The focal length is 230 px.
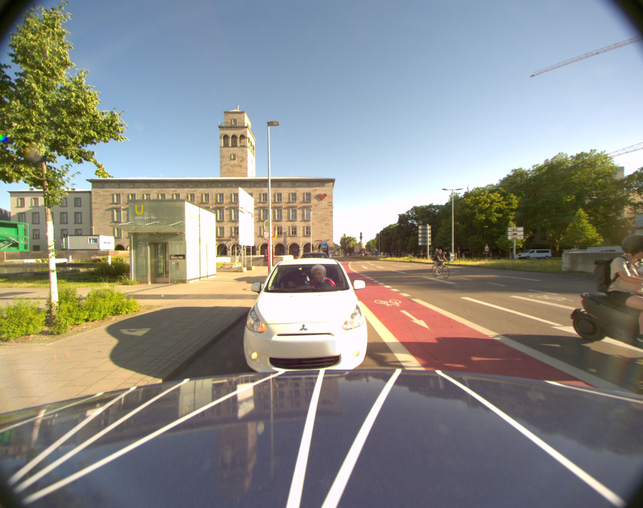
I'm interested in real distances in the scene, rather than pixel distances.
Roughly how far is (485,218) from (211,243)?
55.0 meters

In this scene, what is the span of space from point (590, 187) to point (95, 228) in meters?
122

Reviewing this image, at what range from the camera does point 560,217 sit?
50.4 m

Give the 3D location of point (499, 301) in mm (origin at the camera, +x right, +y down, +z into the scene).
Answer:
(5639, 1437, 7186)

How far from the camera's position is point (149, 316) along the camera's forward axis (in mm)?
5974

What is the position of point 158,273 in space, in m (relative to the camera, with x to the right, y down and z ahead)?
(-8.67, 0.92, 11.94)

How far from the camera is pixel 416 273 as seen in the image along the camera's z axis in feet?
55.2

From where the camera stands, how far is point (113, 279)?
13.5 metres

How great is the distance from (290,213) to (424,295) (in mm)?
50232

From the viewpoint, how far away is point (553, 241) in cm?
6835

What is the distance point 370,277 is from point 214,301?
10.3 m

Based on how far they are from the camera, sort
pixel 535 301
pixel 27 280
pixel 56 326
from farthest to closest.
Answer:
pixel 27 280
pixel 535 301
pixel 56 326

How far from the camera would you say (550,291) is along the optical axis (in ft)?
27.5

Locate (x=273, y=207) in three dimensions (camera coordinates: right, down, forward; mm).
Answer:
(-12134, -12155, 55744)

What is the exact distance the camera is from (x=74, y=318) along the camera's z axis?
472 cm

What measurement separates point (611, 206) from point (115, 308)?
81972 mm

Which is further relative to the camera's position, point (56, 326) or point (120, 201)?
point (120, 201)

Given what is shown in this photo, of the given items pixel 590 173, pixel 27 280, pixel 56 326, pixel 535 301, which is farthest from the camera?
pixel 590 173

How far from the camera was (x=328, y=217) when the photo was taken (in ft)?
184

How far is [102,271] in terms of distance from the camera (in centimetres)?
1337

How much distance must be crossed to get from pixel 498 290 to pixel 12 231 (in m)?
80.0

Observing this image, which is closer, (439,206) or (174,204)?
(174,204)

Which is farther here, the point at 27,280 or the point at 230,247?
the point at 230,247
